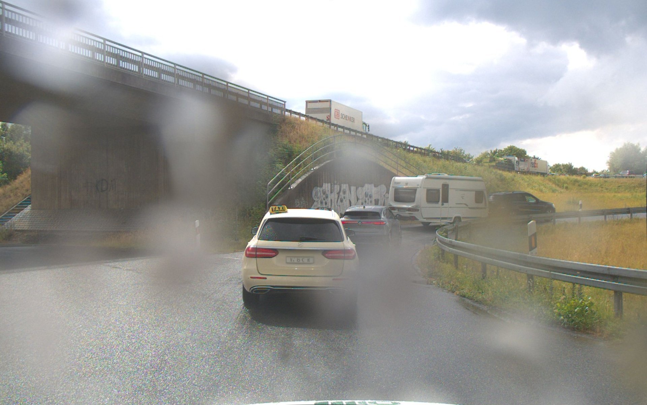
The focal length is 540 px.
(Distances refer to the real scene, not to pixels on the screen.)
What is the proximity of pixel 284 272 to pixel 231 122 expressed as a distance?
2344 centimetres

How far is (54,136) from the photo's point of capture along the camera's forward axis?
3073cm

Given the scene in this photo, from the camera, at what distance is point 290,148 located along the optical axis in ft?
100

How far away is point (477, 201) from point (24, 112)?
2249cm

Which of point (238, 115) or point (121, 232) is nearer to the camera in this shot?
point (121, 232)

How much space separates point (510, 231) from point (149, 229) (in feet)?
55.1

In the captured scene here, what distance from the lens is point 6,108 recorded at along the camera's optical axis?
74.4ft

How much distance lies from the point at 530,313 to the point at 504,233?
17.5 metres

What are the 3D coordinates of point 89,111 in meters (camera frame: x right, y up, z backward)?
(-10.21, 3.54, -23.18)

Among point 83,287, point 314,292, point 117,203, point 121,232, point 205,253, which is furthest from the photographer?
point 117,203

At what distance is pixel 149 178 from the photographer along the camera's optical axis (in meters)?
28.2

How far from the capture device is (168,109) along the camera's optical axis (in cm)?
2621

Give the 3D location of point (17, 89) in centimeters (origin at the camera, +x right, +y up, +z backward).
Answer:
(-1122, 376, -1958)

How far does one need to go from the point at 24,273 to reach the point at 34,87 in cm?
1012

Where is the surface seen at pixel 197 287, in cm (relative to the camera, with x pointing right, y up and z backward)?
(-250, -160, -1032)

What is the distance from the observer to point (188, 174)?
2193 centimetres

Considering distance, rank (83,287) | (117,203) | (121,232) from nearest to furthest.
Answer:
(83,287), (121,232), (117,203)

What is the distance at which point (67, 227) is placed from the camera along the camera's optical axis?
28.4 metres

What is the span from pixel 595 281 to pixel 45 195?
3060 centimetres

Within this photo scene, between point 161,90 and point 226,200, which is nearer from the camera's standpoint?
point 161,90

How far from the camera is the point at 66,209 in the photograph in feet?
99.5

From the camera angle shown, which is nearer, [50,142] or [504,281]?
[504,281]

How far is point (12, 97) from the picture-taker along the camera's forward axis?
19.8m
